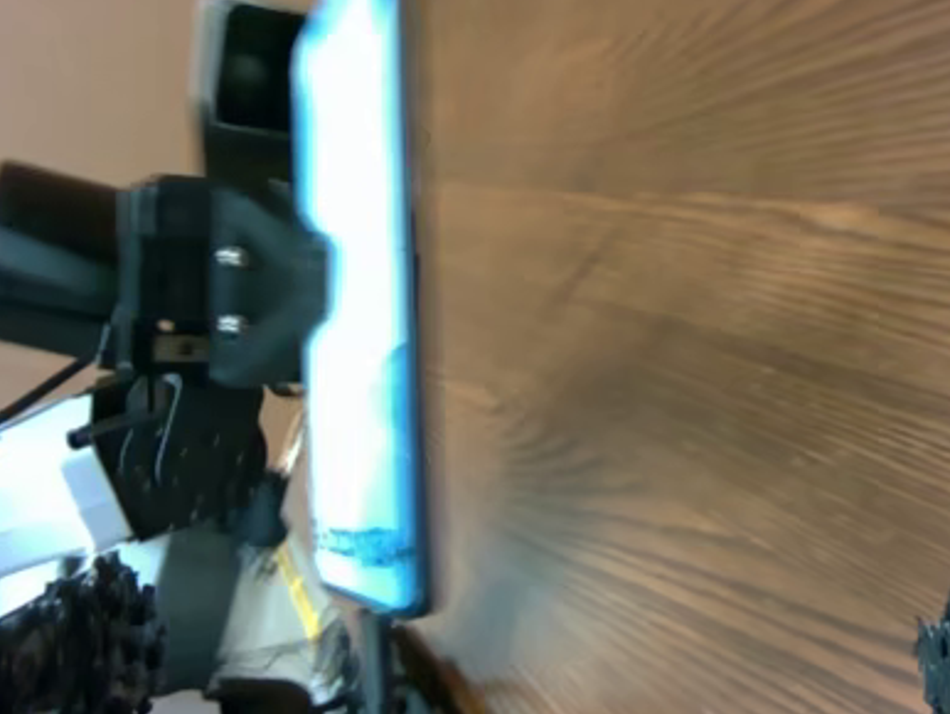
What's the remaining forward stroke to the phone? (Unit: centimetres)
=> 12.7 centimetres forward.
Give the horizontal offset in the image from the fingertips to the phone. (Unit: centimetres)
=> Looks like 5.0 centimetres left.
